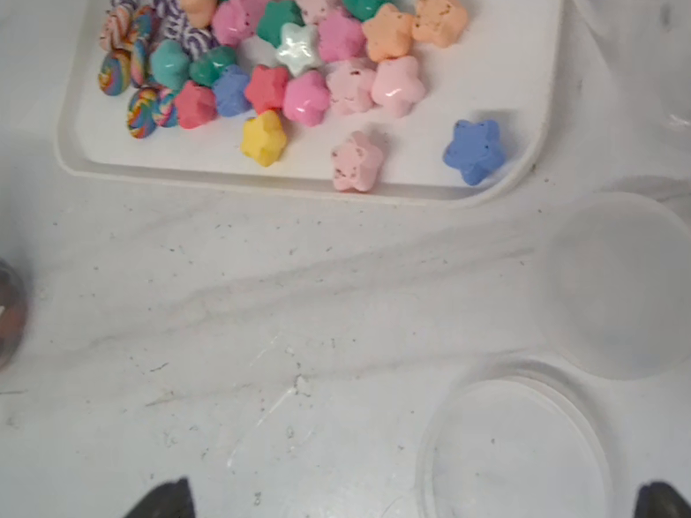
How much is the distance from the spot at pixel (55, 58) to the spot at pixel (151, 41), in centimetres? Around 10.6 centimetres, point to point.
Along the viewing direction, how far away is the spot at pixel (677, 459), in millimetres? 177 millimetres from the camera.
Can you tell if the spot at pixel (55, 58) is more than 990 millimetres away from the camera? No.
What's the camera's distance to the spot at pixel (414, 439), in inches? About 9.0 inches.
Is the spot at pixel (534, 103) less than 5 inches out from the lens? No.
